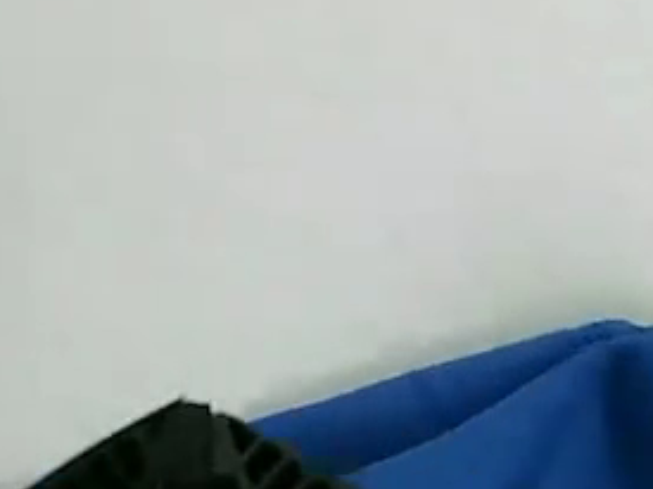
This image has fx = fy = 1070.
The spot at pixel (556, 98) is at a depth of twenty-three centimetres.
The range from the camera to the spot at pixel (84, 179) is twenty-three centimetres.
The spot at pixel (200, 319) sits twenty-three centimetres from the camera.
The camera sees the spot at pixel (257, 207) at a depth of twenty-three centimetres.
In camera coordinates, the spot at pixel (110, 340) has a depth of twenty-three centimetres.
The spot at pixel (440, 305) lies at roughly twenty-three centimetres from the camera.
As the crow flies, the spot at pixel (257, 207) to the spot at pixel (440, 305) is four centimetres.
